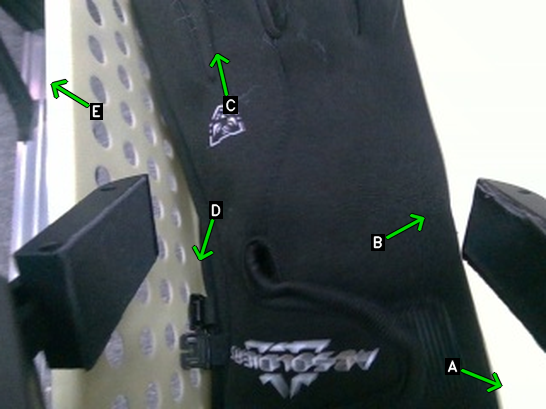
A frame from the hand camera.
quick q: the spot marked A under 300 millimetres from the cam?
yes
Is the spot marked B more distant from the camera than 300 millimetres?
no
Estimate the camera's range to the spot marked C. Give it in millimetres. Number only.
152
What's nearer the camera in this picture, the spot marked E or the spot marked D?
spot marked E
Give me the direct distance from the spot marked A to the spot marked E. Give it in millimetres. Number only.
174
